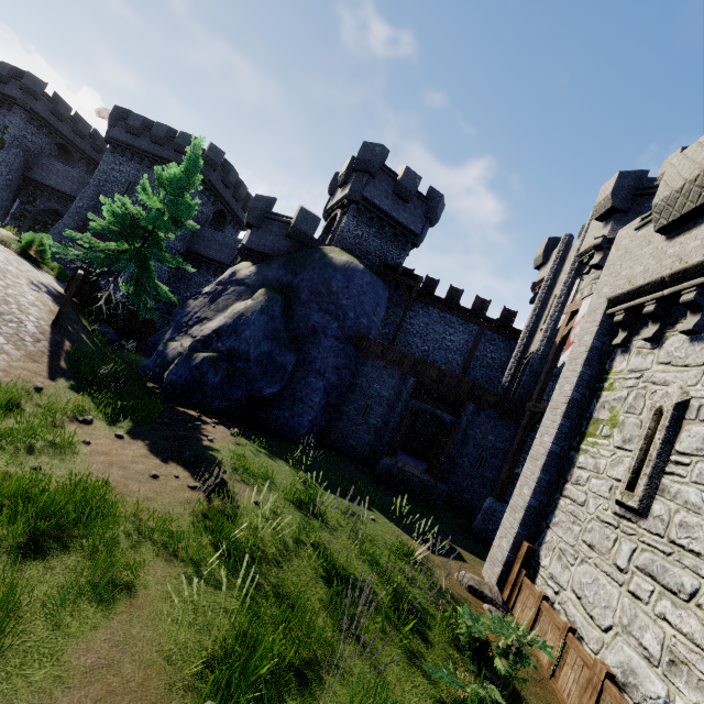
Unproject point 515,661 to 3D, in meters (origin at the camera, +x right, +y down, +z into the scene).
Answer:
(2.49, 4.72, 5.37)

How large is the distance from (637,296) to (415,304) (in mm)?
16835

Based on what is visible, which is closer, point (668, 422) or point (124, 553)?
point (124, 553)

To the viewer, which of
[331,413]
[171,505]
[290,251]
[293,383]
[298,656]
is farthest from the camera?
[290,251]

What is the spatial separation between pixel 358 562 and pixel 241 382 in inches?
365

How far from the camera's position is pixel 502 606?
26.8 ft

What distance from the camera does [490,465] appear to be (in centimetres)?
1683

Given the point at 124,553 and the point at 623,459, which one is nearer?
the point at 124,553

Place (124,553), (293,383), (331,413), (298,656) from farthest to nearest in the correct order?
(331,413), (293,383), (124,553), (298,656)

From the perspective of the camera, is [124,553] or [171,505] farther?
[171,505]

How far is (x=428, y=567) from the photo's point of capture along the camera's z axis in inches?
342

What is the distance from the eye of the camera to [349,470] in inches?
570

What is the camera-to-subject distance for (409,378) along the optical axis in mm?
17359

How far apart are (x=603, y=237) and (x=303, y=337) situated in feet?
48.5

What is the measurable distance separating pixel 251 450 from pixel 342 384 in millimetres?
6673

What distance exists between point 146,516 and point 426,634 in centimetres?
530

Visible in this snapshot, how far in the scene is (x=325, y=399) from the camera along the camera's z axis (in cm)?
1680

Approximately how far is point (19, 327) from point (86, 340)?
2.99m

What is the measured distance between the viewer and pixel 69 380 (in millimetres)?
10195

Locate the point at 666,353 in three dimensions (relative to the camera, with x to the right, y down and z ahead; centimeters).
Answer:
(658, 3, 738)

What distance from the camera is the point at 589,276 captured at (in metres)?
17.3

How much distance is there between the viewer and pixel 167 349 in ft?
52.5

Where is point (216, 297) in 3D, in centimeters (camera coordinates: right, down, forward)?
(-693, -278, 1795)
